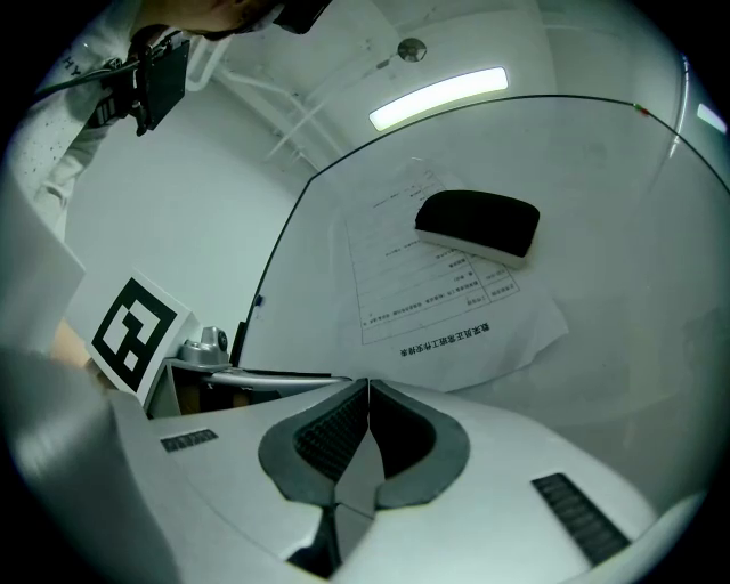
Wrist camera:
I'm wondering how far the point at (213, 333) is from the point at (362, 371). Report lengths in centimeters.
Looks like 16.5 centimeters.
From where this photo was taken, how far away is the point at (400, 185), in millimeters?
It's about 260 millimeters away.
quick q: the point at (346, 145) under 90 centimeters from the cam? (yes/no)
no
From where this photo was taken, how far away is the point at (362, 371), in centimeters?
Its depth is about 16.8 centimeters.
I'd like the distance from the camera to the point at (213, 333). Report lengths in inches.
Its depth is about 5.7 inches.
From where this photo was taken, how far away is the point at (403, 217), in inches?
The point at (403, 217) sits about 8.8 inches away.
